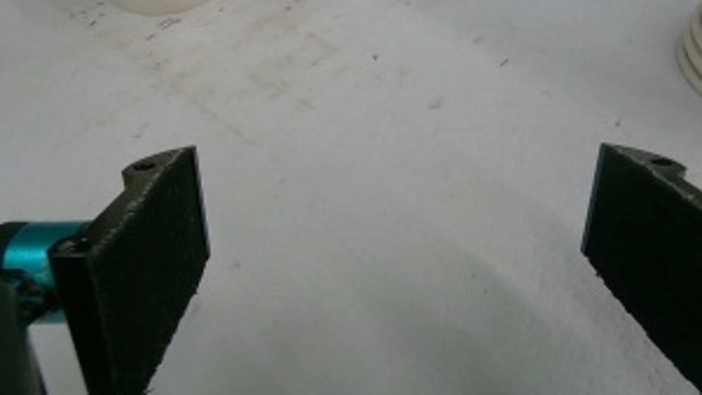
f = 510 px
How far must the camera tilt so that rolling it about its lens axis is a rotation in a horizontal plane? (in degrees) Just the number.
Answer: 38
